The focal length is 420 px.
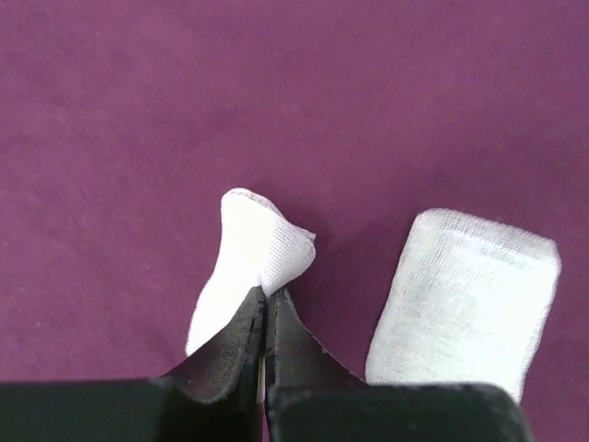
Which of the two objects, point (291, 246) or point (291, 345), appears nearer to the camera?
point (291, 345)

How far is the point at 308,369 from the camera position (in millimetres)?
78

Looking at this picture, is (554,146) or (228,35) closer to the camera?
(554,146)

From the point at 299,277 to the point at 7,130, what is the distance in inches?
5.64

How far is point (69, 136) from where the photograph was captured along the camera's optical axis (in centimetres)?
17.3

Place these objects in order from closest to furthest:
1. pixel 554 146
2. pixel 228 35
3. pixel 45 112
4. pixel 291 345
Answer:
pixel 291 345, pixel 554 146, pixel 228 35, pixel 45 112

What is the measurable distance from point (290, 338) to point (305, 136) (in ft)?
0.26

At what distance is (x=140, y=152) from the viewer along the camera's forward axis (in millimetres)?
166

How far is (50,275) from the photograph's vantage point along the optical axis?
18.1 centimetres

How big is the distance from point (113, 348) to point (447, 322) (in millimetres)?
137

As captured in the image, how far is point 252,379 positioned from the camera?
0.07 metres

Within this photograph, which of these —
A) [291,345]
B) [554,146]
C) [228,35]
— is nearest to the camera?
[291,345]

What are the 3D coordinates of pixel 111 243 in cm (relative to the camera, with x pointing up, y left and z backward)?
(-0.9, 7.6, -17.3)

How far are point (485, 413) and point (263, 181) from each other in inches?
5.06

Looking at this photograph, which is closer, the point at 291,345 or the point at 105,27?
the point at 291,345

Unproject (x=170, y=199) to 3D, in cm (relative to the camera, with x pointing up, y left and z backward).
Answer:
(0.8, 4.9, -16.4)

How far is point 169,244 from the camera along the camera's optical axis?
166 millimetres

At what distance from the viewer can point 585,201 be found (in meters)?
0.13

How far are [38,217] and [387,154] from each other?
5.91 inches

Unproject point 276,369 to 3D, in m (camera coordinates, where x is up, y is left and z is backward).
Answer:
(-0.028, 0.003, -0.079)

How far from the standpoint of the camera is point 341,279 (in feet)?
0.49

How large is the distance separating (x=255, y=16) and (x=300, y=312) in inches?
4.31

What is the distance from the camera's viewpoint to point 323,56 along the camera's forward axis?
14.5 centimetres
